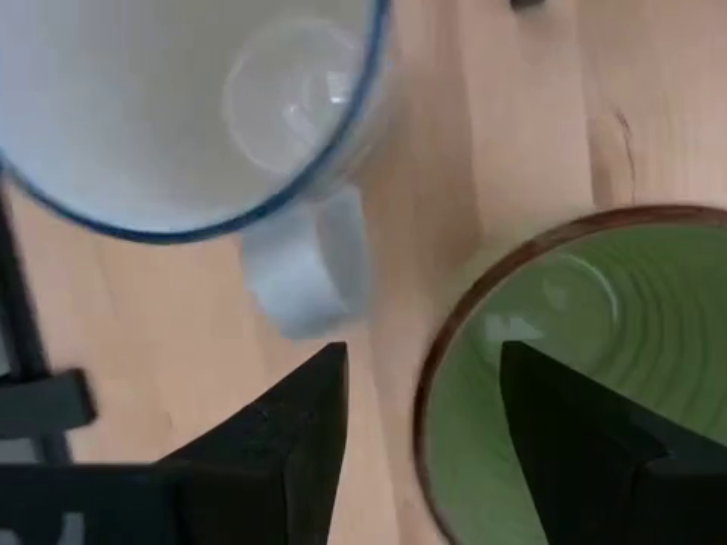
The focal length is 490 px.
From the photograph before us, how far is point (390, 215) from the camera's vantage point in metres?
0.191

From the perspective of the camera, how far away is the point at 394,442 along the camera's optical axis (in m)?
0.205

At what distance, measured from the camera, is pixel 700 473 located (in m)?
0.048

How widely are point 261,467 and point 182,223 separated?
0.167ft

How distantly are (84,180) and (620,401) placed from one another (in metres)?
0.098

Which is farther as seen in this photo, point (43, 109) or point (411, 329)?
point (411, 329)

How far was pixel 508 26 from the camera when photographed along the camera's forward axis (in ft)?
0.569

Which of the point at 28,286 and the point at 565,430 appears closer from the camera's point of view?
the point at 565,430

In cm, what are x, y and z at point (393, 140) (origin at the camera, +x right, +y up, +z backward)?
(1.1, 5.0, -18.6)

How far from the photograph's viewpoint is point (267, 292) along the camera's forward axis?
0.101 meters

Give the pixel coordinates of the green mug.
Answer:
[630,377]

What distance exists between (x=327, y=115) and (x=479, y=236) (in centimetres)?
7.4

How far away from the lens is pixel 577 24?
170 mm

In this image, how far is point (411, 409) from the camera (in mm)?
202

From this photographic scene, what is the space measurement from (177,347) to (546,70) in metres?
0.182

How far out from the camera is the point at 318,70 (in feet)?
0.608

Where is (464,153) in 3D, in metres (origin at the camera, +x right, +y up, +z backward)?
(0.038, 0.044, -0.183)

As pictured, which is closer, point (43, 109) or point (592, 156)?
point (43, 109)
